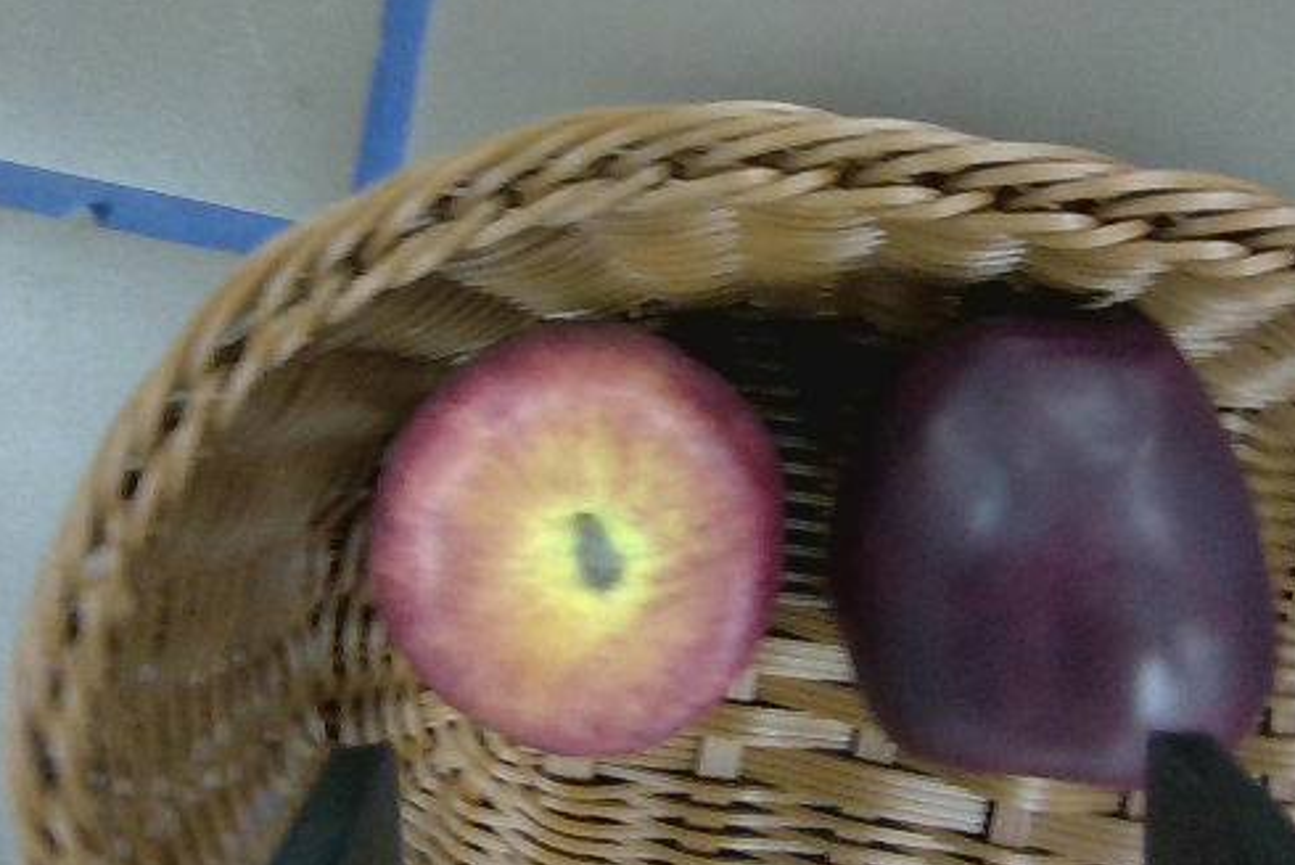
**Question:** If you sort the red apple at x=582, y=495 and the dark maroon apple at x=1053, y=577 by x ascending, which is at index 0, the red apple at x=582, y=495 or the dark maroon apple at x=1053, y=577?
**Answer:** The red apple

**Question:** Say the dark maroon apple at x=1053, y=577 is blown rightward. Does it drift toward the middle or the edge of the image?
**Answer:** The edge

